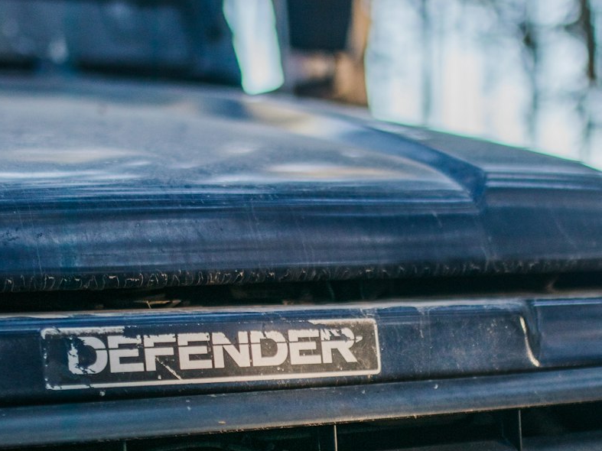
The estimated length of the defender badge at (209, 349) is 0.27 meters.
